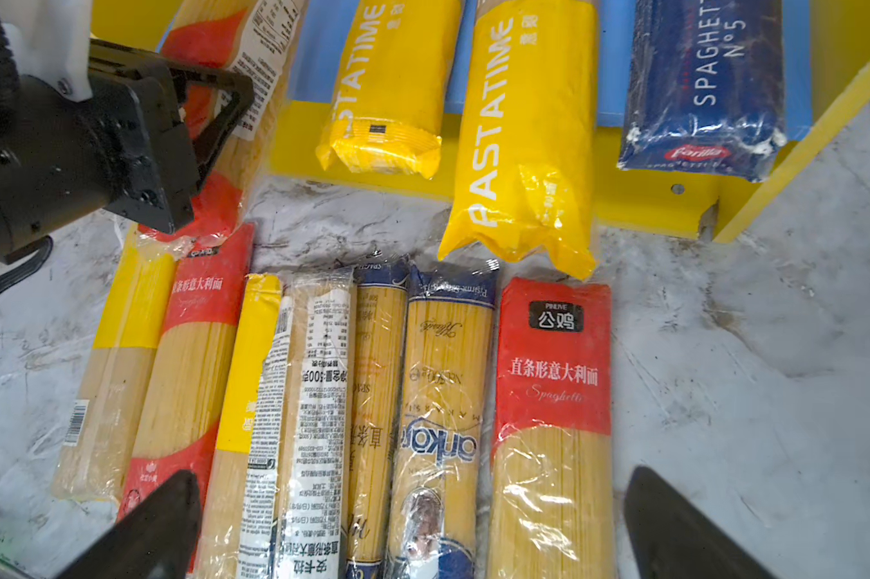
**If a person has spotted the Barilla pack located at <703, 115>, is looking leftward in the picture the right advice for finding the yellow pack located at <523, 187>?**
yes

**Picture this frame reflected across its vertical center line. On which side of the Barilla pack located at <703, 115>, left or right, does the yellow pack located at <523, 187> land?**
right

